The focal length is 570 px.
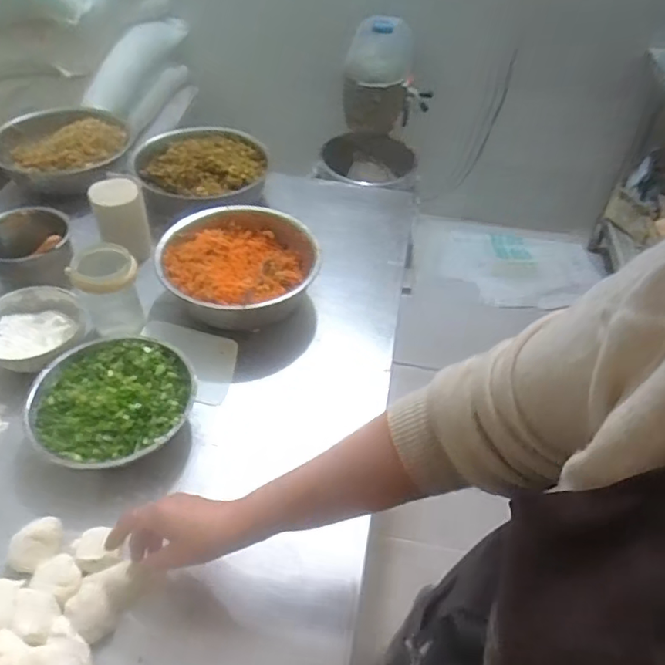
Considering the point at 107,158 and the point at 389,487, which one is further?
the point at 107,158

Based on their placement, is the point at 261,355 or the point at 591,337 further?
the point at 261,355

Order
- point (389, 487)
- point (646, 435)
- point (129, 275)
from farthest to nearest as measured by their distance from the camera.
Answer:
point (129, 275)
point (389, 487)
point (646, 435)

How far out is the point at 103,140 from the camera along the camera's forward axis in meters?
1.111

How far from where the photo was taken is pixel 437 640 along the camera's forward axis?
400 millimetres

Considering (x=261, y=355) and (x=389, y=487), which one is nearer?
(x=389, y=487)

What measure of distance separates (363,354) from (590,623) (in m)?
0.646

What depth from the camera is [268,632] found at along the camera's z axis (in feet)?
1.959

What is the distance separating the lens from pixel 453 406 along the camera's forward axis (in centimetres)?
41.8

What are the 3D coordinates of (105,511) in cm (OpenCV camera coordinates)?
(-26.4, 20.8, 66.2)

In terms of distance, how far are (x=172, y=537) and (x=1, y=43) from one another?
1587 mm

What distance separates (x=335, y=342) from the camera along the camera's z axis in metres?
0.887

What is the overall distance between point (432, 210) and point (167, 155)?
1.400 m

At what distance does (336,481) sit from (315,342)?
40.2 cm

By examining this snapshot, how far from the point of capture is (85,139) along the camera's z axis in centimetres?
108.5

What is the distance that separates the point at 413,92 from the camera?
5.607 feet

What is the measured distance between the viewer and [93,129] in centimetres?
111.3

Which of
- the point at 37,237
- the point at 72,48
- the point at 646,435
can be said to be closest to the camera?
the point at 646,435

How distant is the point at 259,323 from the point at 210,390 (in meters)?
0.132

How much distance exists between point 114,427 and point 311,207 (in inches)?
23.37

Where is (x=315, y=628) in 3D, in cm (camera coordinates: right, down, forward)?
(-1.9, 31.8, 61.3)

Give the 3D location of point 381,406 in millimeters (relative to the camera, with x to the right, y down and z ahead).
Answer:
(71, 108, 826)

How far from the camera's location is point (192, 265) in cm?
85.6
